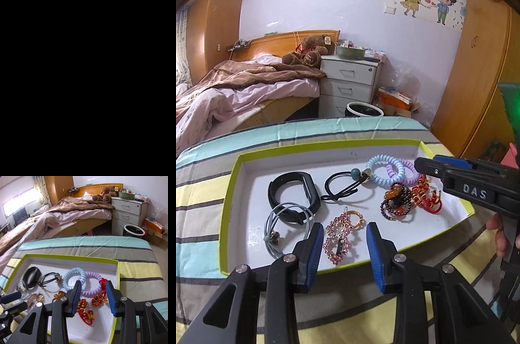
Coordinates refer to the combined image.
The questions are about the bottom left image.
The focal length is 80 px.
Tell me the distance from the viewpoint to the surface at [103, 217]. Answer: About 892 millimetres.
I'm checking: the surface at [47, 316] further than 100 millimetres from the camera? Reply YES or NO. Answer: NO
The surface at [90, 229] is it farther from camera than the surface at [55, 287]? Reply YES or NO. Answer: YES
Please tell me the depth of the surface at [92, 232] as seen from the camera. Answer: About 1160 millimetres.
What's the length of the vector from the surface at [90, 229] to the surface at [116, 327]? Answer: Approximately 958 millimetres.
